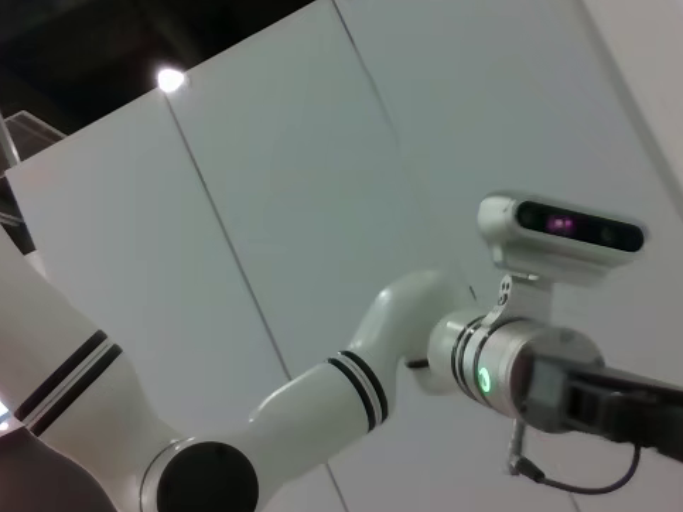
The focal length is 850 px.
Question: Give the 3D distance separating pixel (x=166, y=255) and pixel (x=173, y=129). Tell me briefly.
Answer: Approximately 0.8 feet.

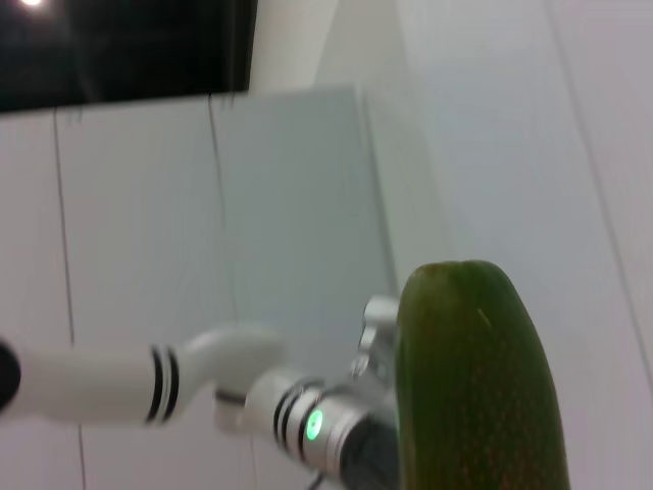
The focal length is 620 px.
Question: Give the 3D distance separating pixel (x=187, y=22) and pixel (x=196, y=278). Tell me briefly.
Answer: Approximately 10.7 feet.

